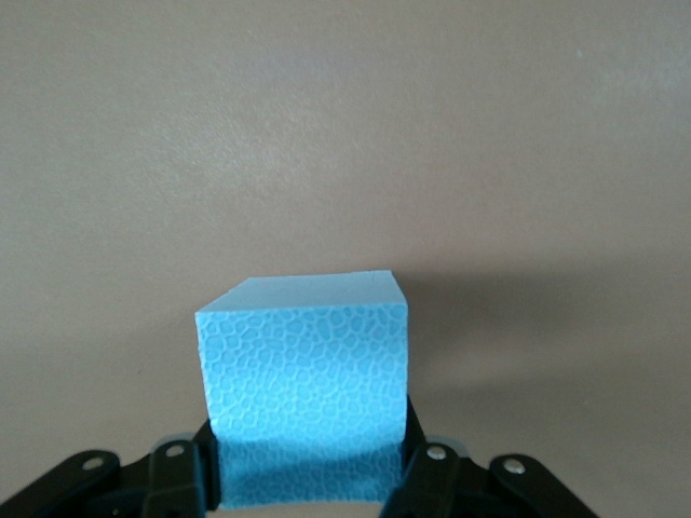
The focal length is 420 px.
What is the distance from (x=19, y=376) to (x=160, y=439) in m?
0.068

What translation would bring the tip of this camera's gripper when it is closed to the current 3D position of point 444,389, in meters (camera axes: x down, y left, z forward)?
(-0.005, -0.052, 0.014)

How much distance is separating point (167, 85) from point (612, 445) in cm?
24.0

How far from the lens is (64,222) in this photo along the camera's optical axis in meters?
0.175

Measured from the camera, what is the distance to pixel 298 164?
0.170 m

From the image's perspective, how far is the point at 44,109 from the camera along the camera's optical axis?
0.560 ft

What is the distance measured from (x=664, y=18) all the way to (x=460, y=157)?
0.308ft

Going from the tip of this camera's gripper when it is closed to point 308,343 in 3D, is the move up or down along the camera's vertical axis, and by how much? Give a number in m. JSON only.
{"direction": "up", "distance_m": 0.037}

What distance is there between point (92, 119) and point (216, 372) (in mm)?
126

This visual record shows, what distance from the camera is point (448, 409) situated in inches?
7.02

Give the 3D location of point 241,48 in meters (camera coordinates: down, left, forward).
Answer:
(-0.085, 0.043, 0.167)

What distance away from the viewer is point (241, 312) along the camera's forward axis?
0.368ft

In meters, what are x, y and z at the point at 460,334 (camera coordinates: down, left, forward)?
(0.031, -0.047, 0.175)

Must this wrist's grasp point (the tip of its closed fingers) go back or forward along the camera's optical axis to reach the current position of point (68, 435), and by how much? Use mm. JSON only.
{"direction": "forward", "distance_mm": 20}

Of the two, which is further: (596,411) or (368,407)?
(596,411)

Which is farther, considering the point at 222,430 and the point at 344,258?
the point at 344,258

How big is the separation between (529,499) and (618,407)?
0.110 meters

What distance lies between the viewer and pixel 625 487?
0.588 ft

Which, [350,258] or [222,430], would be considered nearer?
[222,430]

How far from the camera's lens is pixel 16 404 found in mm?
183

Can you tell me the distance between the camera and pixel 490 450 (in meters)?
0.179

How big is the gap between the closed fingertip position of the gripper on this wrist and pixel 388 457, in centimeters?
5.0

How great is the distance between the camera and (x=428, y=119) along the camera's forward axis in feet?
0.549

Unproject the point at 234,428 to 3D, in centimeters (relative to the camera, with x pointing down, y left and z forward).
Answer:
(4.8, 3.2, 11.7)

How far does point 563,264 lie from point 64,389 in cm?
22.1
